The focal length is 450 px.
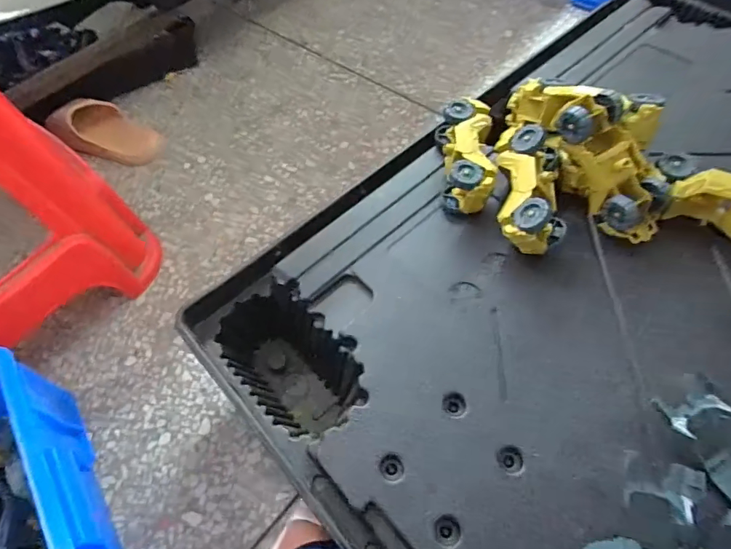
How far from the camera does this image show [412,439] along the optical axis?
445mm

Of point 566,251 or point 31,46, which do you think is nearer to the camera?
point 566,251

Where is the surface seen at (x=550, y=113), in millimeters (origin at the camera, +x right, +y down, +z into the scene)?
(228, -199, 572)

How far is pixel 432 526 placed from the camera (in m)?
0.41

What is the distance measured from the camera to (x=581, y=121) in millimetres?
500

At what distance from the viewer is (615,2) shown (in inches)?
31.12

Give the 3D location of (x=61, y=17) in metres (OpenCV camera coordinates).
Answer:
(-0.674, -0.570, 0.967)

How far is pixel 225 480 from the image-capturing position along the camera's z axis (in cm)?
55.2

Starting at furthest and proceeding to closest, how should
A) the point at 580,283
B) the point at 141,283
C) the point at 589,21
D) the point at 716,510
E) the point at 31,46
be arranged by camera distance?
the point at 31,46 → the point at 589,21 → the point at 141,283 → the point at 580,283 → the point at 716,510

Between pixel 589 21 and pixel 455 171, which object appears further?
pixel 589 21

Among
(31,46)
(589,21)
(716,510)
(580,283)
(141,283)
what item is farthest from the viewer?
(31,46)

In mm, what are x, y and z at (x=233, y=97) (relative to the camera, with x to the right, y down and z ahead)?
(-273, -364, 920)

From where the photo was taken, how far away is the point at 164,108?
90.9 centimetres

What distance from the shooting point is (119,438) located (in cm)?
57.6

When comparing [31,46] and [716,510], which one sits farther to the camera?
[31,46]

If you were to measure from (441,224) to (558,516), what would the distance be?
332 millimetres

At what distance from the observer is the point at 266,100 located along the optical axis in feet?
2.99

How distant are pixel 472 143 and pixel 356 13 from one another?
659 mm

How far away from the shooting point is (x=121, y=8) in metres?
1.00

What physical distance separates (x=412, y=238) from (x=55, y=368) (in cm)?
53.4

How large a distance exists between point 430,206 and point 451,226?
0.04 meters

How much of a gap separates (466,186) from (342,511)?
1.247 ft

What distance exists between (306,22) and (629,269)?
862 mm
